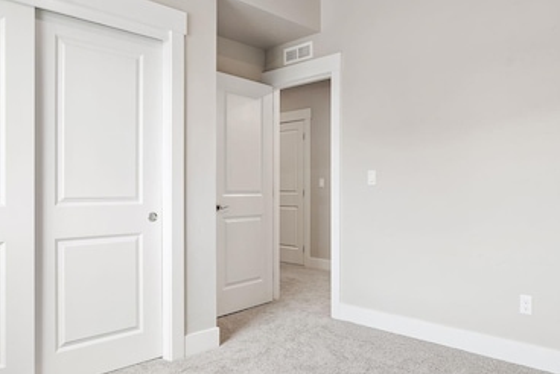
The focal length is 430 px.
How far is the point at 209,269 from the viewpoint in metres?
2.99

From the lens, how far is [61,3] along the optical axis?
2357 millimetres

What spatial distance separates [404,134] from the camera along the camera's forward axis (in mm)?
3243

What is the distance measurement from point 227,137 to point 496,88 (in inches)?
84.6

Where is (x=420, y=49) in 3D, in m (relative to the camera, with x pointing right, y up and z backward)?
(1.04, 1.01, -3.16)

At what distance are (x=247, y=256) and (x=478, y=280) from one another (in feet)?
6.49

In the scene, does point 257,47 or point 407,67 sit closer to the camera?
point 407,67

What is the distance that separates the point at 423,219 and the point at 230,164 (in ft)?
5.61

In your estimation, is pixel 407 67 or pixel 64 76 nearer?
pixel 64 76

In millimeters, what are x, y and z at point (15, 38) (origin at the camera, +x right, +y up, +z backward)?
(-1291, 724, -2199)

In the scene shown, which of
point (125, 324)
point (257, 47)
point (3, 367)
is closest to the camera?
point (3, 367)

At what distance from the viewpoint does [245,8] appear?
3333mm

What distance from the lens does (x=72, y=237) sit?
2439 millimetres

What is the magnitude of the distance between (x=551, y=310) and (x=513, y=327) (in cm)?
26

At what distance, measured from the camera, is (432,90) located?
3.09 meters

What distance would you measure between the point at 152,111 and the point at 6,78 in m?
0.80

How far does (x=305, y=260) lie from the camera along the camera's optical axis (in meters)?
6.05

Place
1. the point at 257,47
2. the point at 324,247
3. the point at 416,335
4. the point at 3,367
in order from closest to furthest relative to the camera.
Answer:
the point at 3,367
the point at 416,335
the point at 257,47
the point at 324,247

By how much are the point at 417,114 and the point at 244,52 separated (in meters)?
1.86

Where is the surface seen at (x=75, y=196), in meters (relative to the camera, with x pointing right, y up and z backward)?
(-1.14, -0.06, -2.46)

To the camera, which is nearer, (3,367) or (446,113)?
(3,367)

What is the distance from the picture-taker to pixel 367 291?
11.3ft

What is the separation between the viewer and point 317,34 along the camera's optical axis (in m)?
3.83
